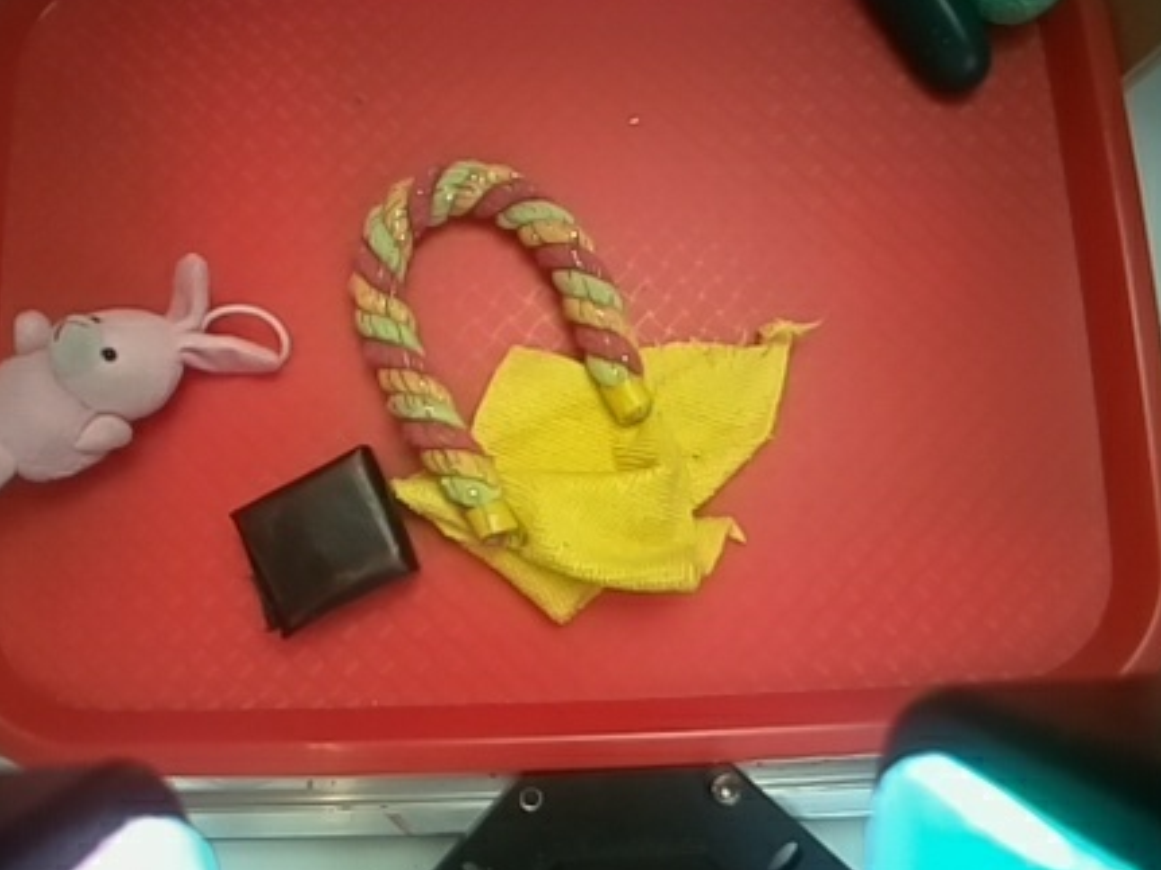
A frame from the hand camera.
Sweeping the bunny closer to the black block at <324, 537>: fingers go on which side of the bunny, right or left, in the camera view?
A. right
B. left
B

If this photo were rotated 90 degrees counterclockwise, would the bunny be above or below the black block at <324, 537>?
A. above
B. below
B

